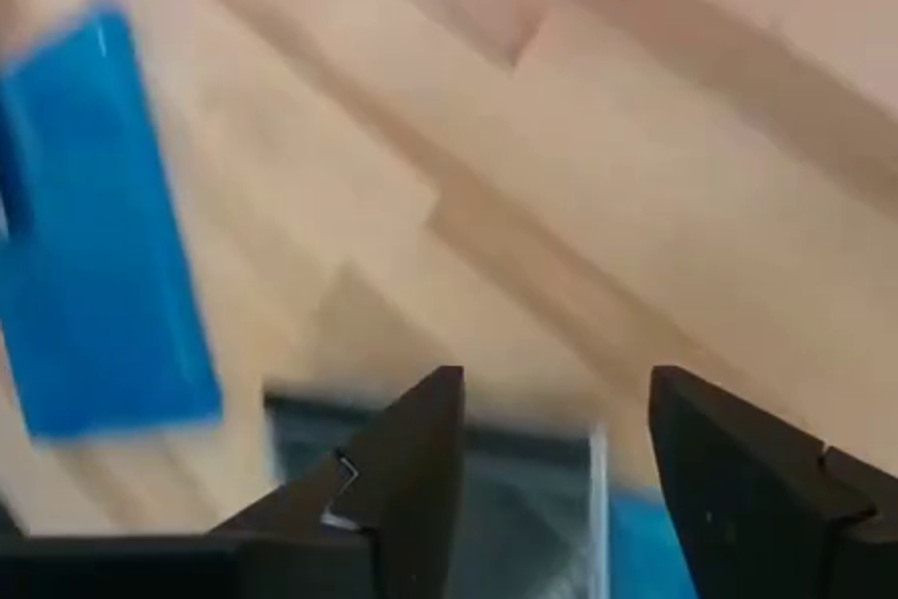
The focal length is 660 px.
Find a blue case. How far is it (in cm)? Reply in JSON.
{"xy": [91, 276], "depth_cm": 28.5}
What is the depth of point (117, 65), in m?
0.258
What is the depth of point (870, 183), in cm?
15.4
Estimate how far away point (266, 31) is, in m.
0.230
